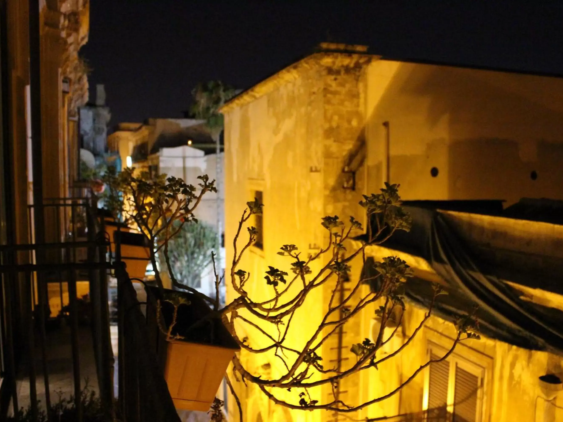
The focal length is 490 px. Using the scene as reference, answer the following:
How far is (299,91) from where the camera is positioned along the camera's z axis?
8.66m

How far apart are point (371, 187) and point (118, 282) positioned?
19.4 ft

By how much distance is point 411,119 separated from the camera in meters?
8.32

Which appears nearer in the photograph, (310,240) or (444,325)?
(444,325)

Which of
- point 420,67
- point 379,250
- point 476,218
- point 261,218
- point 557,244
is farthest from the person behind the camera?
point 261,218

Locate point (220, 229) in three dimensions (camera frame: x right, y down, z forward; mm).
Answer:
(-3053, 906, 24557)

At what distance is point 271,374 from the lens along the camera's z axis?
10812 millimetres

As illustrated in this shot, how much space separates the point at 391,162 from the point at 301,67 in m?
2.21

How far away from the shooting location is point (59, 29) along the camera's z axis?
9.84m

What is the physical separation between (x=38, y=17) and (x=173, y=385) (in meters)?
7.14

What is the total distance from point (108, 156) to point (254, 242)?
3286 cm

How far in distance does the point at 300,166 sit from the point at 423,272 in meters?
3.20

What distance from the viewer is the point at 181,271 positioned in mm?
21851

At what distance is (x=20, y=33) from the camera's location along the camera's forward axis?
20.7ft

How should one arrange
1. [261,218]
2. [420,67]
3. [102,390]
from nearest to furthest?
[102,390] < [420,67] < [261,218]

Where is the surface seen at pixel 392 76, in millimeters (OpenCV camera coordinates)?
(1831, -2216, 8074)

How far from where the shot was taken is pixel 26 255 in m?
6.52

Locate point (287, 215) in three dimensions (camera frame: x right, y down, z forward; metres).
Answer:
(0.12, 0.09, 9.52)

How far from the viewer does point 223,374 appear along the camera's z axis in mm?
3363

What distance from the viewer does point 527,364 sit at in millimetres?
4821

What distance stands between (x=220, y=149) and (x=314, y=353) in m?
26.5

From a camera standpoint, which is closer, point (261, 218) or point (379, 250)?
point (379, 250)
